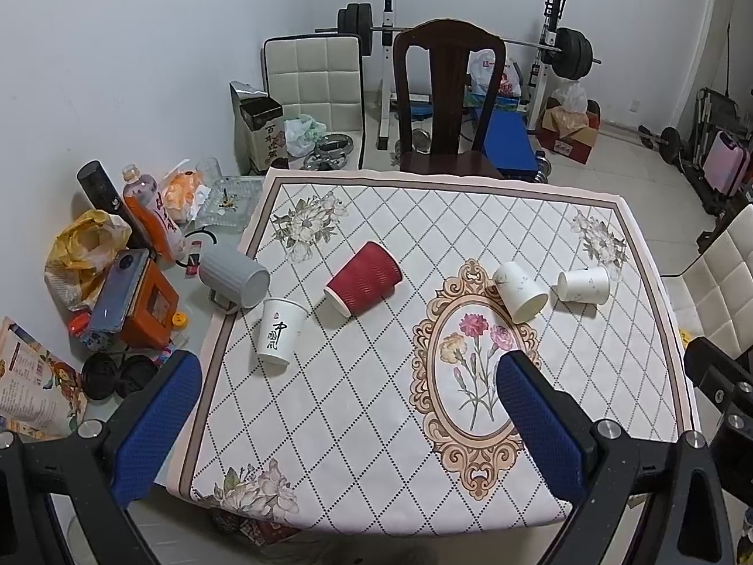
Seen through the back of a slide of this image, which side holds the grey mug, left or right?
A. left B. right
B
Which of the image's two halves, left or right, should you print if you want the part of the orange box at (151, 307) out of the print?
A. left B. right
B
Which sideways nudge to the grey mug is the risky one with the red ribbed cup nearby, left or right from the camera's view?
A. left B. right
B
